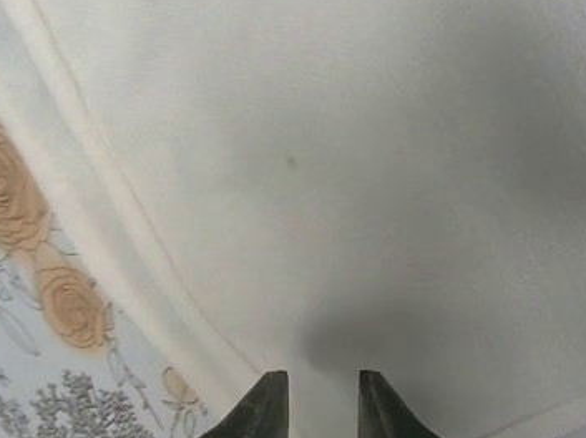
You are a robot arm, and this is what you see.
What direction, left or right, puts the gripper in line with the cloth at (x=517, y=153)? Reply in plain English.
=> Right, judging by the image.
